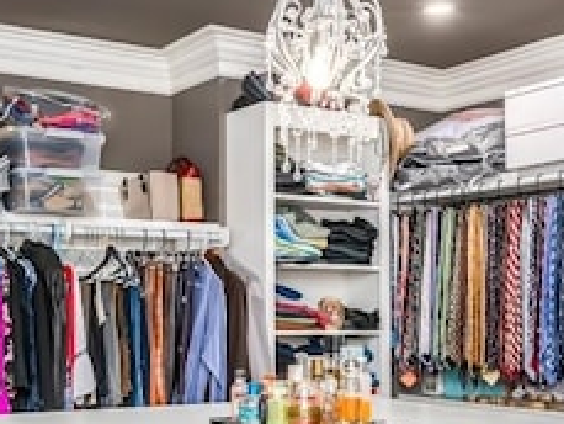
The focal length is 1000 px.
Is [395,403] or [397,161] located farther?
[397,161]

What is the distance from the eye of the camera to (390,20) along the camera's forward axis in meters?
4.16

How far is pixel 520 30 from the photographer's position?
14.3 feet

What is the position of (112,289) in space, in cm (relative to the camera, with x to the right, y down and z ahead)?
(-63, 29, 367)

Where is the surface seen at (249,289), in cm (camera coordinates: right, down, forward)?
(-13, 32, 404)

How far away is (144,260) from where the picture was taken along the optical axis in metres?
3.96

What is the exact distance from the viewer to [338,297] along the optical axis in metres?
4.63

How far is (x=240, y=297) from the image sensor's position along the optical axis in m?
4.04

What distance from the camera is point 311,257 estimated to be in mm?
4218

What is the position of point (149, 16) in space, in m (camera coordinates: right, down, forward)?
(-0.52, -0.75, 3.96)

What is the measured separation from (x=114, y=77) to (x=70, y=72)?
207 mm

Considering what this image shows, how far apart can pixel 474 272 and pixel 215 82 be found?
1319mm

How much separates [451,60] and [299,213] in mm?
1074

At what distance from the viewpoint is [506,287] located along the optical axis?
3.99m

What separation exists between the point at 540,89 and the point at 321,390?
8.02 feet

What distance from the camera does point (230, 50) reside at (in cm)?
420

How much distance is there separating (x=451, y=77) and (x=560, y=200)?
132 centimetres

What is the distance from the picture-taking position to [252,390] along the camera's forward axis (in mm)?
2084

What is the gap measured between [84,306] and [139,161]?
3.42 feet

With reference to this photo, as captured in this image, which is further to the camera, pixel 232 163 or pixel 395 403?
pixel 232 163
